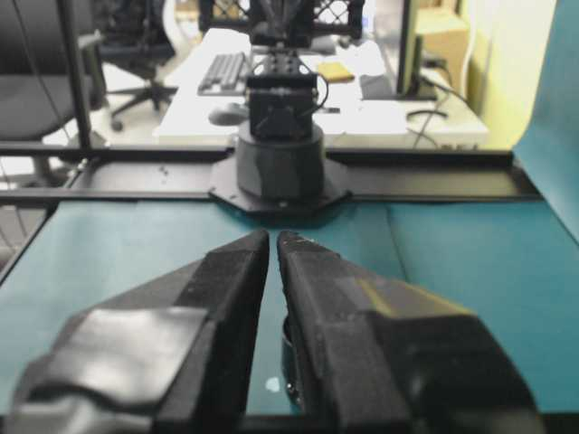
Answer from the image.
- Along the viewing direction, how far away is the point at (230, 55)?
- 5.3 feet
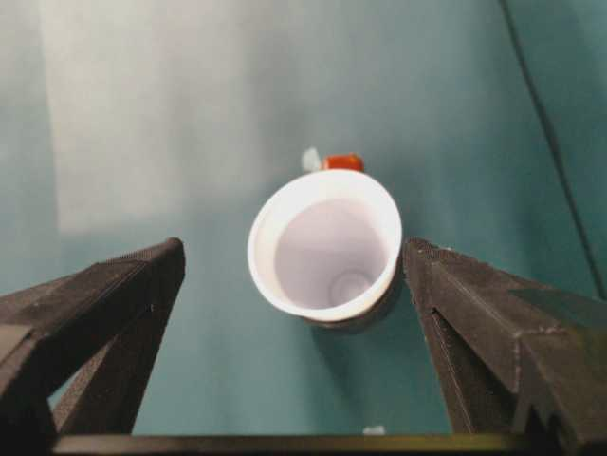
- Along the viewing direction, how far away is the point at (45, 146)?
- 1.5 feet
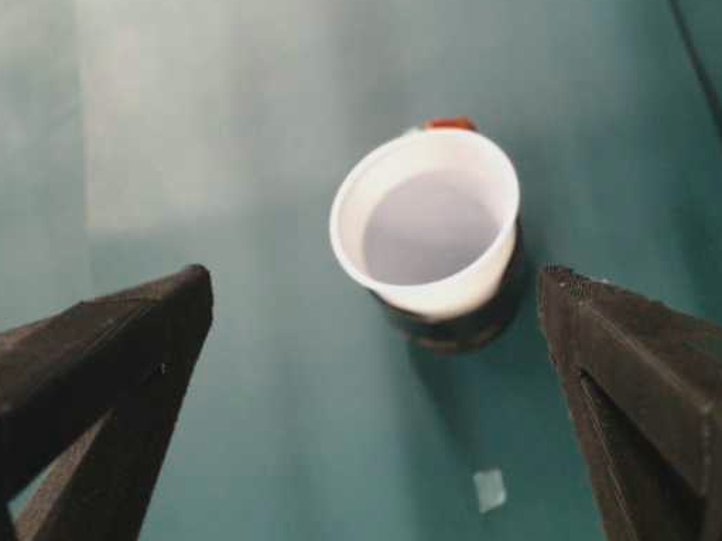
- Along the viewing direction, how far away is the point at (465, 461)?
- 1.3 feet
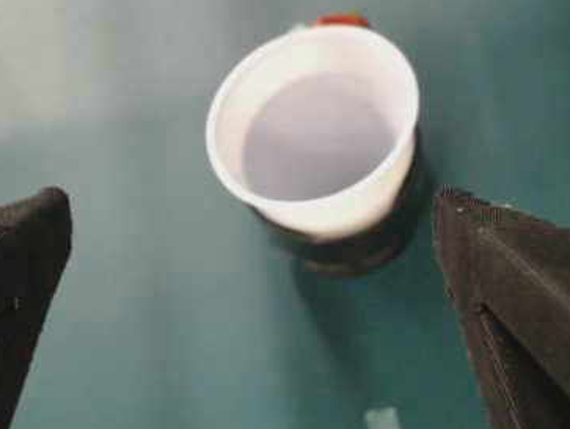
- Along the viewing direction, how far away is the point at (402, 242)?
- 1.4 feet
